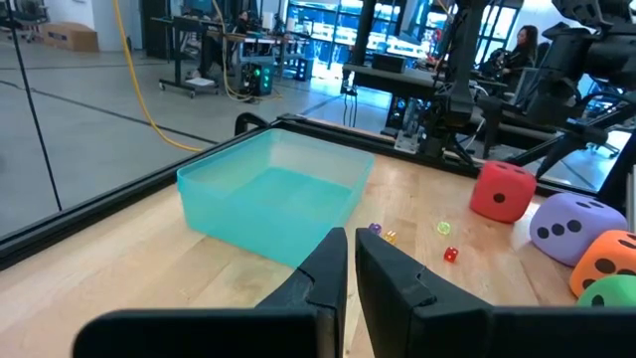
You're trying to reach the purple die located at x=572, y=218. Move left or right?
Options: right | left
right
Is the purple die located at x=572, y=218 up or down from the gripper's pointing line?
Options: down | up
down
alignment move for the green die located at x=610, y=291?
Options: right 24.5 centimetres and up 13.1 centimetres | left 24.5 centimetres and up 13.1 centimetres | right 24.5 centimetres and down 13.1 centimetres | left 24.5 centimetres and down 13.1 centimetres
right 24.5 centimetres and down 13.1 centimetres
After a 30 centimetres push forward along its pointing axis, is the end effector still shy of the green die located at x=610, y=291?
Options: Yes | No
No
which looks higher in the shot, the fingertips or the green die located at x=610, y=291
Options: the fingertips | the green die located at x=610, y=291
the fingertips
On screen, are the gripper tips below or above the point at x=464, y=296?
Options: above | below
above
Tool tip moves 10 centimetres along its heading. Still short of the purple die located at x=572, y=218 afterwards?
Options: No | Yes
Yes
